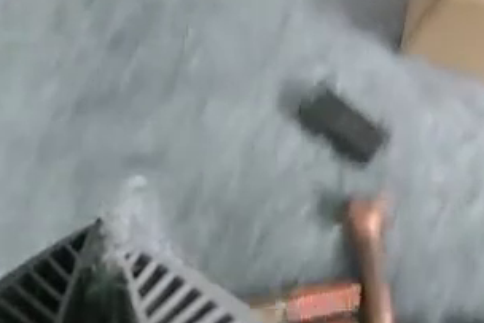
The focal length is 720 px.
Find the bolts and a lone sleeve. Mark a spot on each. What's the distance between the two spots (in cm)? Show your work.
Bolts: at (323, 303), depth: about 24.1 cm
Lone sleeve: at (339, 121), depth: about 26.7 cm
Gap across the image: about 6.2 cm
Depth gap = 26.7 - 24.1 = 2.6 cm
Straight-line distance = sqrt(gap across the image^2 + depth gap^2) = sqrt(6.2^2 + 2.6^2) = 6.7 cm
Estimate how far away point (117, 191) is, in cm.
26.5
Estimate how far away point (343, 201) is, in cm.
26.3
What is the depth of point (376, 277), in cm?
24.8
